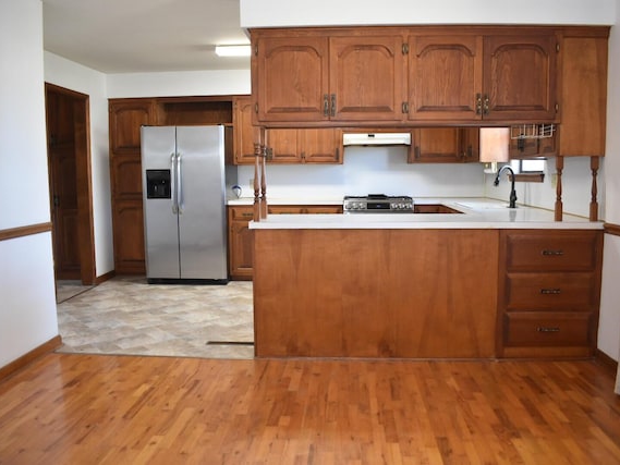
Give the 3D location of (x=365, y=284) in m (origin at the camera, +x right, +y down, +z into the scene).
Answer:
(0.34, 0.32, 3.48)

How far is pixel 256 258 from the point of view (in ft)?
11.5

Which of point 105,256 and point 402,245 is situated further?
point 105,256

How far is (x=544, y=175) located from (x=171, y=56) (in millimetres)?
3502

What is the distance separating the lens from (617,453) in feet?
7.73

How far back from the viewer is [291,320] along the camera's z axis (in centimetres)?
352

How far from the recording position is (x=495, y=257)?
345cm

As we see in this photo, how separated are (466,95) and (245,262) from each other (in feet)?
10.7

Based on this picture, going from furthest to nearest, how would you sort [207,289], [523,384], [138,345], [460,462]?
[207,289] → [138,345] → [523,384] → [460,462]

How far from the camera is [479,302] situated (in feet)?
11.4

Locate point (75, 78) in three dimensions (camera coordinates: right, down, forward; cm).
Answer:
(-231, -151, 558)

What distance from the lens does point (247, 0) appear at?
3344mm

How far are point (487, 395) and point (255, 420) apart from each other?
122cm

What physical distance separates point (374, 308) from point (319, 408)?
0.86 m

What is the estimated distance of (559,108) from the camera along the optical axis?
3429 mm

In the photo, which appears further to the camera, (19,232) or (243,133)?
(243,133)

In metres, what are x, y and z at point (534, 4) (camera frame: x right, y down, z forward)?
(1.32, -1.34, 3.34)

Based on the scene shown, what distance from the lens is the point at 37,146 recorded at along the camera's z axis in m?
3.60

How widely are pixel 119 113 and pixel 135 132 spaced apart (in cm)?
28

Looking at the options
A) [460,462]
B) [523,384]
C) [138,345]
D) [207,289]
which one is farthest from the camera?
[207,289]

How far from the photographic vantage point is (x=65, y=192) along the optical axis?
6085mm

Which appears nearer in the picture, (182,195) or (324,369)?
(324,369)

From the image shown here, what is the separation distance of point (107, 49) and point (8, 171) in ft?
7.13
